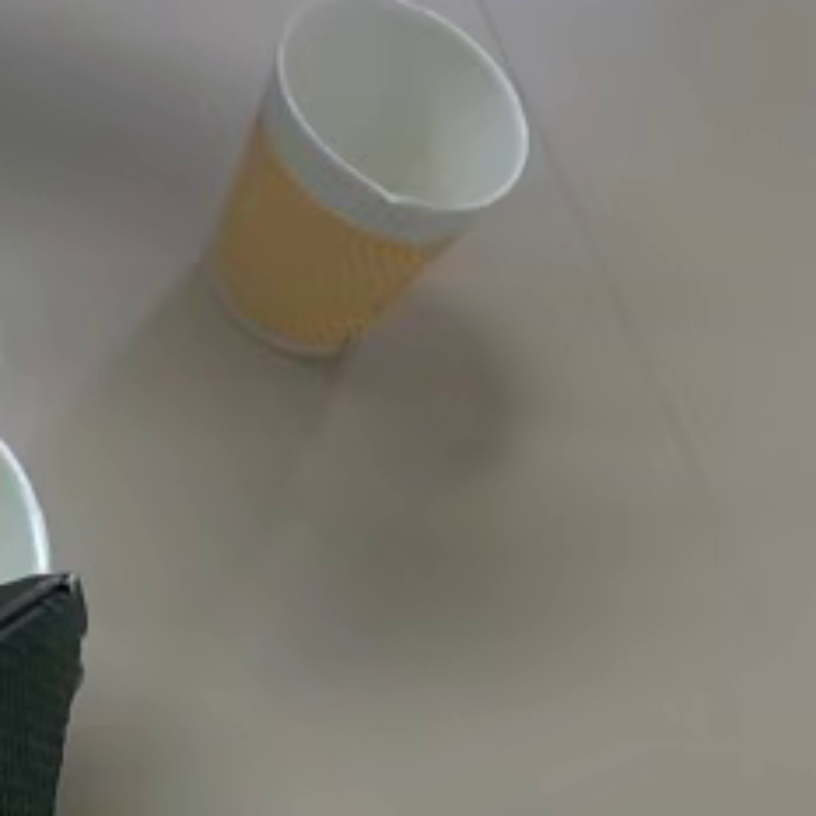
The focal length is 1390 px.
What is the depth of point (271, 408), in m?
0.399
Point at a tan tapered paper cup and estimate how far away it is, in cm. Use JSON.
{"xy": [390, 134], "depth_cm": 39.0}
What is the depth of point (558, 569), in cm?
41.0
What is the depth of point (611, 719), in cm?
38.8
